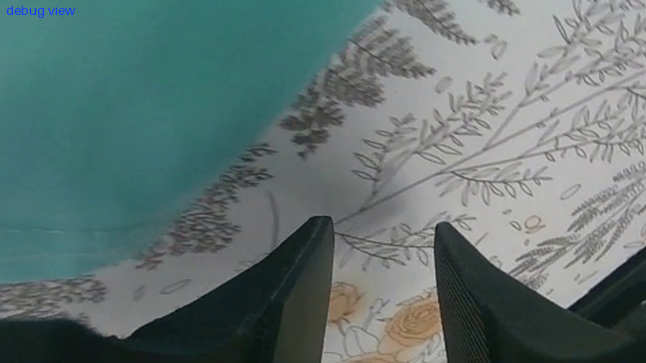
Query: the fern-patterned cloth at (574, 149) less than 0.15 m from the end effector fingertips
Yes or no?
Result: Yes
